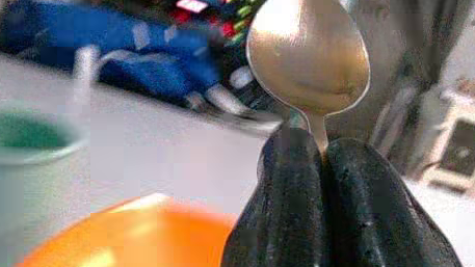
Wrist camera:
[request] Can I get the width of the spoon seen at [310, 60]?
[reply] Approximately 4.3 cm
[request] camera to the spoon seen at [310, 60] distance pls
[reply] Approximately 13.2 cm
